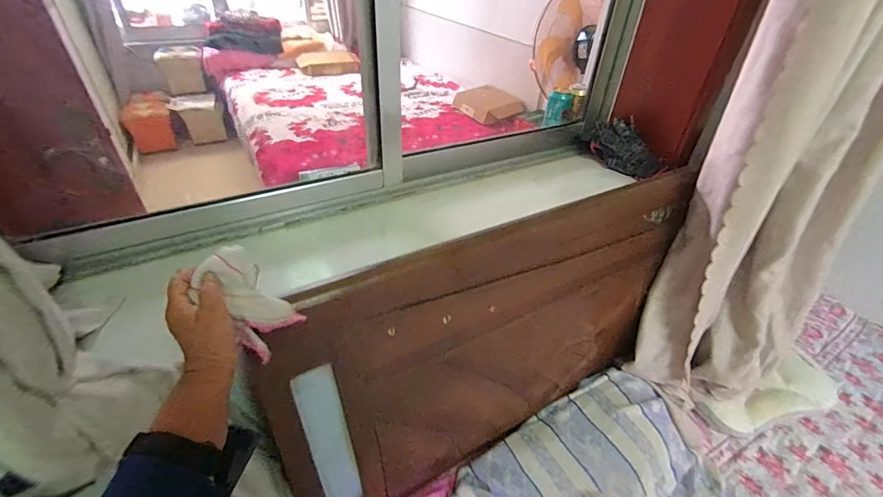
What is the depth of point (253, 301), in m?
0.404
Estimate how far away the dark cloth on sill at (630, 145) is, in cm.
100.0
